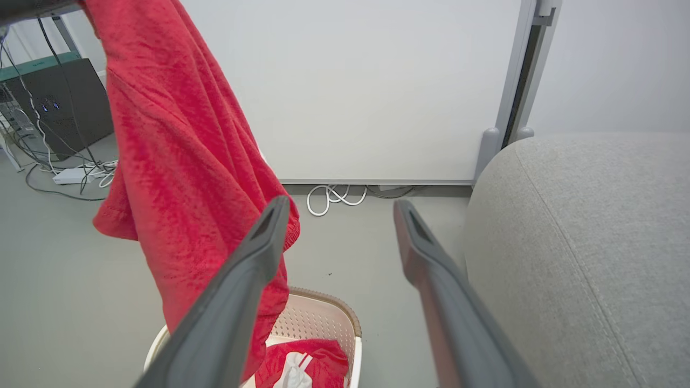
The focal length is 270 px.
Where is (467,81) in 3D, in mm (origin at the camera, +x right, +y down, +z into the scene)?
(297, -264, 611)

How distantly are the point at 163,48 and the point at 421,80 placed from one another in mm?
599

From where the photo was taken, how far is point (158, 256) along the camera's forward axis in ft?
0.496

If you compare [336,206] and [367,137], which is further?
[336,206]

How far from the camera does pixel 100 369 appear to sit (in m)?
0.515

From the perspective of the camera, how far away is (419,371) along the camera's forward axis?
0.462 metres

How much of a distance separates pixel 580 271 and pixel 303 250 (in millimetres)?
600

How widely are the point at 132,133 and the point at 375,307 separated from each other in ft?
1.793

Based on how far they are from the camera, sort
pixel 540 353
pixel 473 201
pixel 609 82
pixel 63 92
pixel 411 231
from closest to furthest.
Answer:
1. pixel 411 231
2. pixel 540 353
3. pixel 473 201
4. pixel 609 82
5. pixel 63 92

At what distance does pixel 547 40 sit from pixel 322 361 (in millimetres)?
773

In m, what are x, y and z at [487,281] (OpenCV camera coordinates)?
(0.206, 0.125, 0.367)

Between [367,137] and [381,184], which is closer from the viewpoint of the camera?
[367,137]

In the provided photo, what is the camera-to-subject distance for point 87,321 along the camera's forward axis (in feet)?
1.993

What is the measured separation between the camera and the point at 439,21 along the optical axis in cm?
55.0

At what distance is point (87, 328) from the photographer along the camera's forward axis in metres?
0.592

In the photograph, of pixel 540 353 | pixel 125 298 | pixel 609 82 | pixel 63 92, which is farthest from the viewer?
pixel 63 92

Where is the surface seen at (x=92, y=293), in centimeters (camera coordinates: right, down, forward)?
(-66.5, 27.0, 67.4)

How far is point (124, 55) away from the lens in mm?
130

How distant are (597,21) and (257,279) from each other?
2.554 feet

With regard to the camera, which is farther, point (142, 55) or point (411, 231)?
point (142, 55)

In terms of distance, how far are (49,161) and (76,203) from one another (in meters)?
0.650

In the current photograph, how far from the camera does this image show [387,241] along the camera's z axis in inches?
28.25

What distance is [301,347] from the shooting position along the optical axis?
0.482 meters
